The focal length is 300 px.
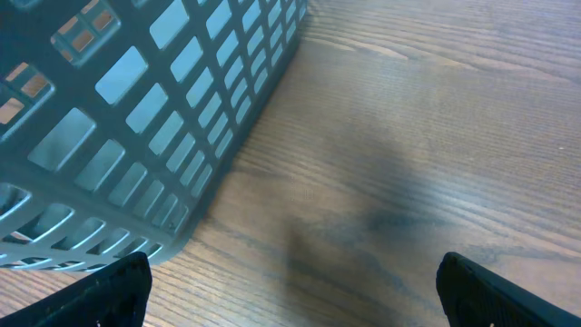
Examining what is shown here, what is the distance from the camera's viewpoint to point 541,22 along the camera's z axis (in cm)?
33.5

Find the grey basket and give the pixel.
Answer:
[136, 109]

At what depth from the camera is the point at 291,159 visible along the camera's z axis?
0.286 meters

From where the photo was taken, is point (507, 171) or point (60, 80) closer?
point (60, 80)

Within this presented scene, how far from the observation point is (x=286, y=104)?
0.319 meters

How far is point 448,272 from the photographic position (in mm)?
89

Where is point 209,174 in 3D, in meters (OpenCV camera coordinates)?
(-0.068, 0.010, 0.241)

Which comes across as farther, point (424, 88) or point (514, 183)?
point (424, 88)

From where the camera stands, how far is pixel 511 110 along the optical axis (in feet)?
0.931

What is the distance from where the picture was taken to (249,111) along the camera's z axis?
272mm

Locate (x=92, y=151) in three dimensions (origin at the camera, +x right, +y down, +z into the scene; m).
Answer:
(-0.086, -0.005, 0.125)

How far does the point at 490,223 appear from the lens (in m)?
0.236

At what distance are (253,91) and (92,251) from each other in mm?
169

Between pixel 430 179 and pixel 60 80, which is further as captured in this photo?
pixel 430 179

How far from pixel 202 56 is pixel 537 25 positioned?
1.245ft

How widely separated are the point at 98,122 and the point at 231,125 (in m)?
0.126

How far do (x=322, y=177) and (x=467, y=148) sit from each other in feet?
0.447

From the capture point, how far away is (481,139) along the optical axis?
27.3 cm
